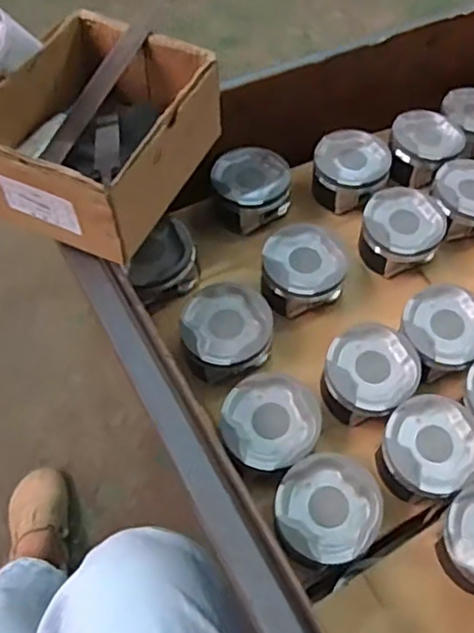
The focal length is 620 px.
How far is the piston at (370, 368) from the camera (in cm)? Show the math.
Edge pixels: (361, 324), (361, 423)
Actual size ≈ 10.0 cm
Apparent size = 423 - 324 = 99 px
Distance = focal length * actual size / apparent size = 620 * 10.0 / 99 = 62.6 cm
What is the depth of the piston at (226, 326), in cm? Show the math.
Edge pixels: (224, 281), (223, 381)
Actual size ≈ 10.3 cm
Apparent size = sqrt((224 - 223)^2 + (381 - 281)^2) = 100 px
Distance = focal length * actual size / apparent size = 620 * 10.3 / 100 = 63.9 cm
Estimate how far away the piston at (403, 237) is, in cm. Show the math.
Edge pixels: (397, 186), (397, 275)
Actual size ≈ 10.3 cm
Apparent size = 275 - 186 = 89 px
Distance = focal length * actual size / apparent size = 620 * 10.3 / 89 = 71.8 cm
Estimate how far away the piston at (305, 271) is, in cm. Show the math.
Edge pixels: (293, 223), (293, 318)
Actual size ≈ 10.4 cm
Apparent size = 318 - 223 = 95 px
Distance = focal length * actual size / apparent size = 620 * 10.4 / 95 = 67.9 cm
